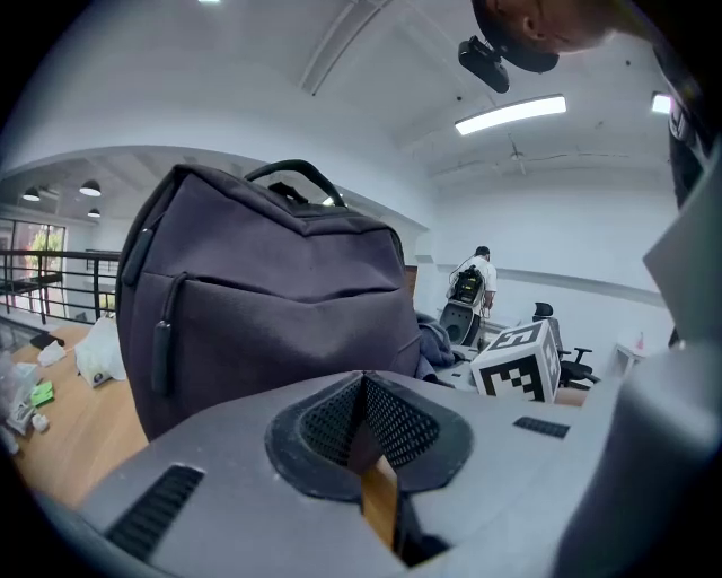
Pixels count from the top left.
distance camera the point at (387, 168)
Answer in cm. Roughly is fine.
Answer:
Somewhere near 240 centimeters.
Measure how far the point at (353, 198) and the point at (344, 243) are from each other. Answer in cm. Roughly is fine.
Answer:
That's roughly 251 centimeters.
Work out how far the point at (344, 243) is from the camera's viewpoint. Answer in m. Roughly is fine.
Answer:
Around 0.21 meters.
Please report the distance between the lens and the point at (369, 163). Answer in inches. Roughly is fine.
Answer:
87 inches or so.
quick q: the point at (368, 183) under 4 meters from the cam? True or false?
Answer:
True.
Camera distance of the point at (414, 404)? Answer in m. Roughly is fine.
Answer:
Somewhere near 0.07 meters.
